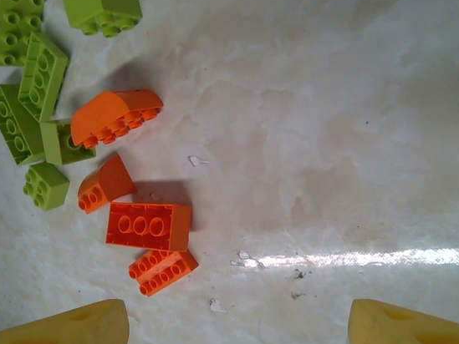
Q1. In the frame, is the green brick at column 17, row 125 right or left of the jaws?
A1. left

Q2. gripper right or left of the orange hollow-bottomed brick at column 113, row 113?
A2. right

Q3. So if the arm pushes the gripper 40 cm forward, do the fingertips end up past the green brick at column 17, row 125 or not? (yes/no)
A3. yes

